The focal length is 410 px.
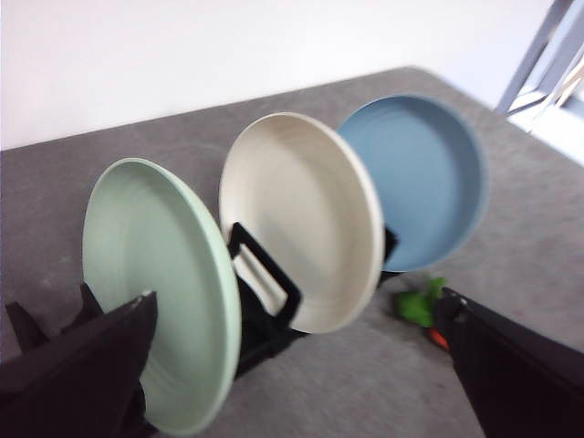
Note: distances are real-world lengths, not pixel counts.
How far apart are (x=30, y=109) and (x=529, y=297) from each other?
0.693 m

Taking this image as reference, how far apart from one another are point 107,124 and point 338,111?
406 millimetres

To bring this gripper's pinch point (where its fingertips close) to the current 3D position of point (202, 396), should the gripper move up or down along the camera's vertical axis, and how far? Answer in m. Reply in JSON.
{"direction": "down", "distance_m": 0.083}

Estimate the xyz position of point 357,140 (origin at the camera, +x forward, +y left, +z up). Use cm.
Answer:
(49.8, -7.0, 9.6)

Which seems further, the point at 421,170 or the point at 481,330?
the point at 421,170

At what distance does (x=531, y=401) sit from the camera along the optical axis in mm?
70

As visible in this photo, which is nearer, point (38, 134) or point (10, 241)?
point (10, 241)

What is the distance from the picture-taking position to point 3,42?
474 mm

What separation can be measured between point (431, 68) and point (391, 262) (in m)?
0.733

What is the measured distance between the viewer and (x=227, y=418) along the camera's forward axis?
0.369 m

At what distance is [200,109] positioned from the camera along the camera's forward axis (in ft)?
2.351

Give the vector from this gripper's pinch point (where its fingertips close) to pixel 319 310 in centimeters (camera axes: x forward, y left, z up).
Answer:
(25.4, -2.0, -5.8)

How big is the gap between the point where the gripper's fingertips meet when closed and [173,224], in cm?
20.4

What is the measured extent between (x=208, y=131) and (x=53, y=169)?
9.10 inches

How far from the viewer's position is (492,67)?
1195 mm

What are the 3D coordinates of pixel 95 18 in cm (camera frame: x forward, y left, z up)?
(52.0, 25.4, 25.1)

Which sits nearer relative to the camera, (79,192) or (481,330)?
(481,330)

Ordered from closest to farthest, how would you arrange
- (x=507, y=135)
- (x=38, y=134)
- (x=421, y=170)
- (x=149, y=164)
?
(x=149, y=164), (x=421, y=170), (x=38, y=134), (x=507, y=135)

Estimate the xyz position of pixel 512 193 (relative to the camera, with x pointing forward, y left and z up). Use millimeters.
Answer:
(703, -360, 43)

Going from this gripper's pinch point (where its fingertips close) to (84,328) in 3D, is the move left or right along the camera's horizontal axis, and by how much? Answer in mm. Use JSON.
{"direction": "left", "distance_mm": 44}

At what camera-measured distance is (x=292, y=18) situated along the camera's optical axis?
0.699 m

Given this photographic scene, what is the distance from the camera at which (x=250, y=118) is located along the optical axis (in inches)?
28.30

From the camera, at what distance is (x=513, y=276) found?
1.842ft

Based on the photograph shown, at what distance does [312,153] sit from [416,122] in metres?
0.162

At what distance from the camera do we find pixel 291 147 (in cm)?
38.7

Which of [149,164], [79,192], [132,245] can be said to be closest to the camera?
[149,164]

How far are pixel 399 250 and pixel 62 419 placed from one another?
0.435 metres
